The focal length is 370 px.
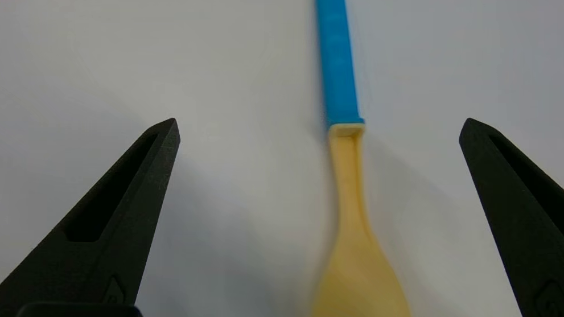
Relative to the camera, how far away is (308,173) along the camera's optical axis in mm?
215

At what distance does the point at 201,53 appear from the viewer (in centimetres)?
22.9

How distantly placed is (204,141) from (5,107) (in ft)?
0.38

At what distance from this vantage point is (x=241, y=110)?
22.1 cm

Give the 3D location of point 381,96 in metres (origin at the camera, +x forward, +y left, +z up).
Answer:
(0.230, -0.062, 0.039)

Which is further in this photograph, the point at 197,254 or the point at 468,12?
the point at 468,12

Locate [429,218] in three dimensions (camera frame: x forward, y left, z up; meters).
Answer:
(0.211, -0.084, -0.034)

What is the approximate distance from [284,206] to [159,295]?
80mm

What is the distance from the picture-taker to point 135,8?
0.770 ft

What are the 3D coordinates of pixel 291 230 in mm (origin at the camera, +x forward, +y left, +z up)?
(206, -5, -40)

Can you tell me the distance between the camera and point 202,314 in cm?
19.1

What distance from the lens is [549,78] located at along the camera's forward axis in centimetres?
24.0

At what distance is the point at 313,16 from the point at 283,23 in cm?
2.1

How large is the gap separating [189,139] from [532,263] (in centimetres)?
17.3

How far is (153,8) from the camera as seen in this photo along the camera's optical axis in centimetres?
23.5

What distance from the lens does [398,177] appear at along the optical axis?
0.22 m

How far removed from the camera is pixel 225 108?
22.1 cm

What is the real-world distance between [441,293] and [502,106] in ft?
0.41

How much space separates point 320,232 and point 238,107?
8.8 cm
